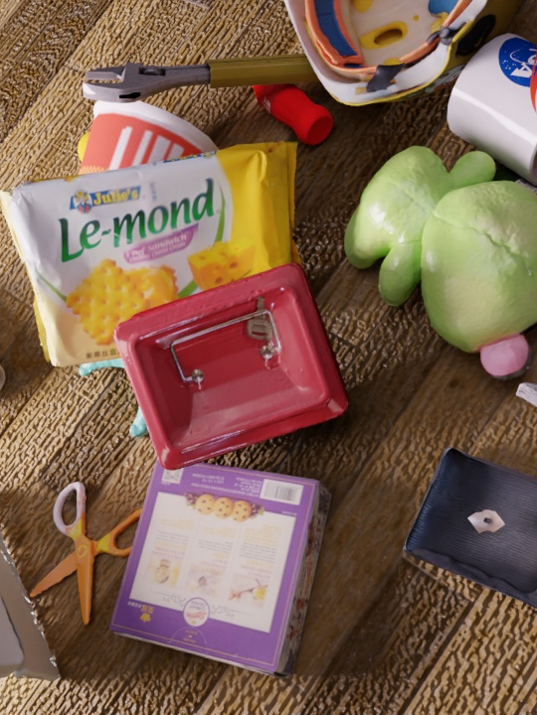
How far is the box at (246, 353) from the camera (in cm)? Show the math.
Edges: (136, 399), (328, 335)
Real size parallel to the image plane ≈ 15.9 cm
Apparent size = √((328 − 136)² + (399 − 335)²) = 202 px
Focal length ≈ 910 px
Depth = focal length × real size / apparent size = 910 × 15.9 / 202 = 71.6 cm
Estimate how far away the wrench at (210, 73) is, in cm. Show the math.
Edges: (82, 87), (309, 63)
Real size parallel to the image plane ≈ 20.9 cm
Apparent size = √((309 − 82)² + (87 − 63)²) = 228 px
Depth = focal length × real size / apparent size = 910 × 20.9 / 228 = 83.4 cm
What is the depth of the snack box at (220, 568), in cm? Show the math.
Edges: (245, 470), (199, 656)
Real size parallel to the image plane ≈ 15.1 cm
Apparent size = √((245 − 199)² + (656 − 470)²) = 192 px
Depth = focal length × real size / apparent size = 910 × 15.1 / 192 = 71.6 cm
